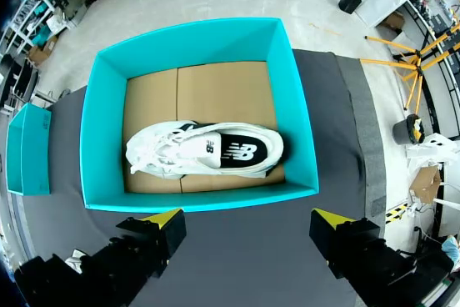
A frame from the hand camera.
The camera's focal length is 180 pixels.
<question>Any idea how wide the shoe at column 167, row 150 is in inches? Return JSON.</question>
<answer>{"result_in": 2.9}</answer>
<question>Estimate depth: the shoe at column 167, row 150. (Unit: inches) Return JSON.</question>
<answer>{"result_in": 10.0}</answer>
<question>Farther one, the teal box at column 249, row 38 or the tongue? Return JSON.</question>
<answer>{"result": "teal box"}</answer>
